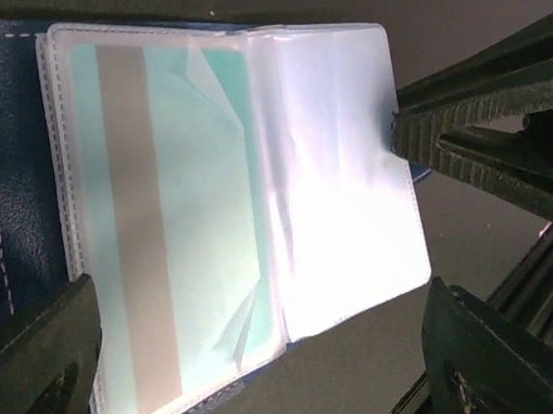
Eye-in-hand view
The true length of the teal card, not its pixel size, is 9 cm.
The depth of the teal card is 13 cm.
